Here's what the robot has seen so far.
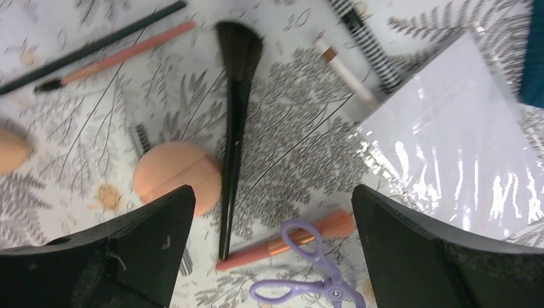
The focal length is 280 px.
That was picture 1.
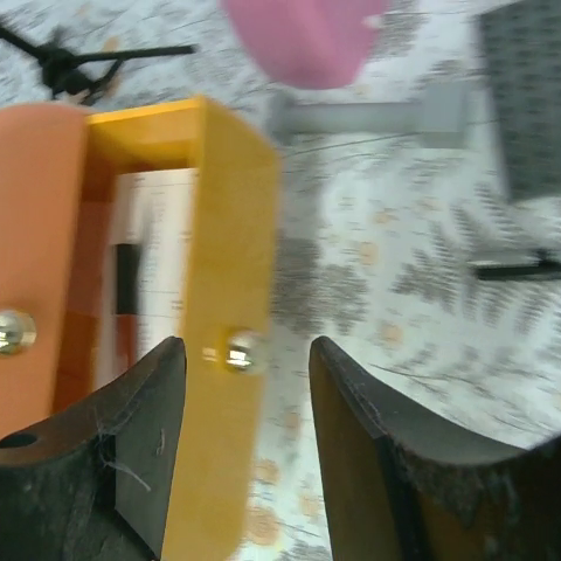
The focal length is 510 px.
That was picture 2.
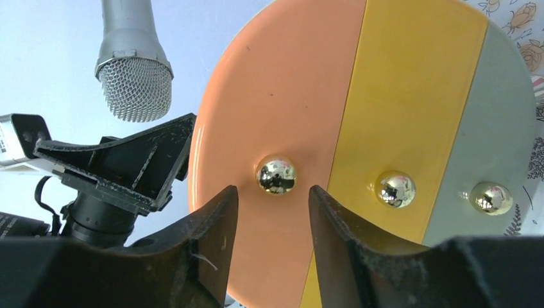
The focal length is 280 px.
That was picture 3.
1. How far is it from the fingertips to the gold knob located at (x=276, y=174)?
11 mm
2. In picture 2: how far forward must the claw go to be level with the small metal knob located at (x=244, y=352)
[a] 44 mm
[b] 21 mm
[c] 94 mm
[a]
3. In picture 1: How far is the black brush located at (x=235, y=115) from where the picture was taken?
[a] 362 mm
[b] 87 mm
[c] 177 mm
[c]
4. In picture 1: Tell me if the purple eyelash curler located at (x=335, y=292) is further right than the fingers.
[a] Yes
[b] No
[a]
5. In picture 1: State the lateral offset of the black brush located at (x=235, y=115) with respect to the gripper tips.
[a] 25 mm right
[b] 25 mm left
[b]
